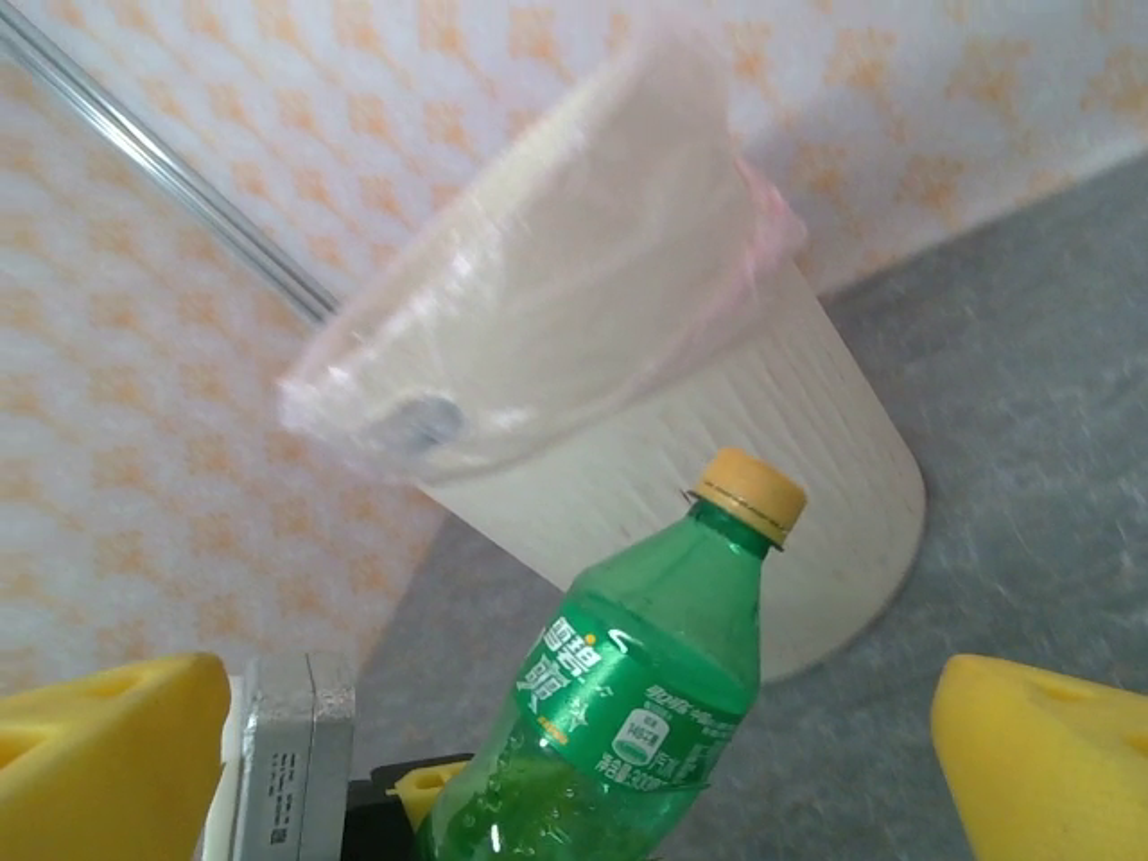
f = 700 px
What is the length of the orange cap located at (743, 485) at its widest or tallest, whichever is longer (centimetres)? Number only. 2.9
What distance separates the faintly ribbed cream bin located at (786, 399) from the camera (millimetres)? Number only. 331
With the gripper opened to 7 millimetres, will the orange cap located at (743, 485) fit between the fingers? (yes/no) no
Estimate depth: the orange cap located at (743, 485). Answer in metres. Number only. 0.201
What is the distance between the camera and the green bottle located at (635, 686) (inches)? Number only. 7.1
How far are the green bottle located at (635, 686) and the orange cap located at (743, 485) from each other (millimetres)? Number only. 63
